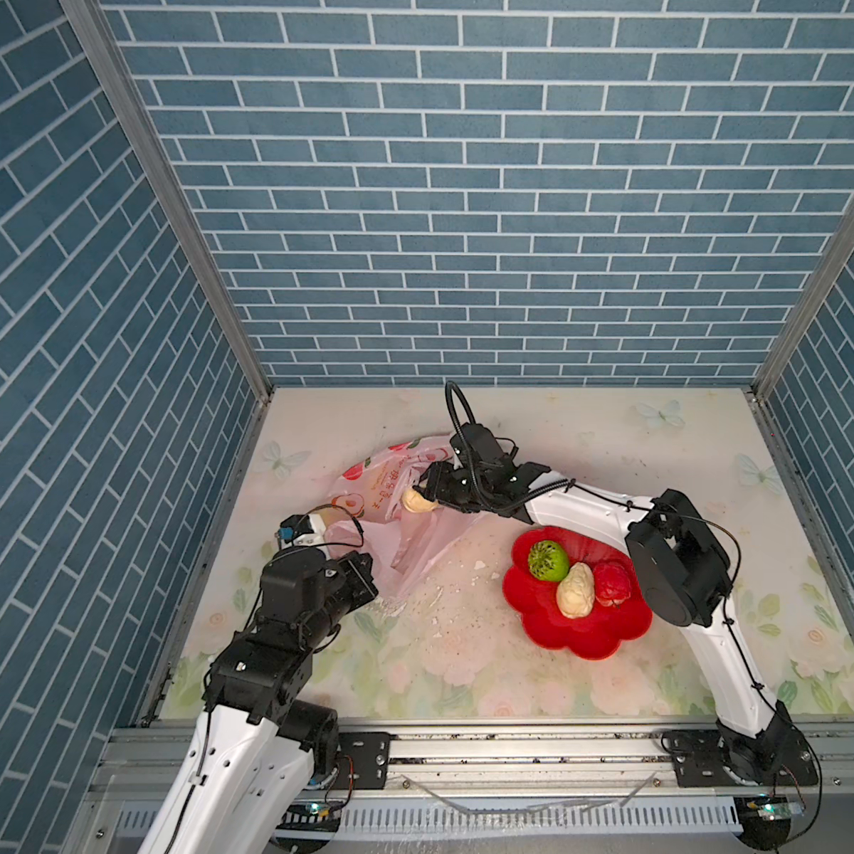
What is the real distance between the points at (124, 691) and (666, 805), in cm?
81.9
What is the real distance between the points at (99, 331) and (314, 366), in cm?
50.3
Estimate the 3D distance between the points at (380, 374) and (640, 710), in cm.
87.1
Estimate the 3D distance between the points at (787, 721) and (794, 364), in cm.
77.9
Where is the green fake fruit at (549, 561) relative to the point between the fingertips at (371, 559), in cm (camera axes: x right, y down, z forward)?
27.5, 2.8, 9.9
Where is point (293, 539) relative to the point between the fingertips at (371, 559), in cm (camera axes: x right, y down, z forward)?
-7.2, -5.1, -11.4
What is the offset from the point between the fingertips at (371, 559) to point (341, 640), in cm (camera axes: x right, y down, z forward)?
-7.0, 15.6, 8.9
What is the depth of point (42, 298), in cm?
65.2
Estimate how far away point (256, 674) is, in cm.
52.0
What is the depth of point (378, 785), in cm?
73.0
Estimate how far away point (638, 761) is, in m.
0.768
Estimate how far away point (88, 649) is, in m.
0.727
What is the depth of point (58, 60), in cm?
68.9
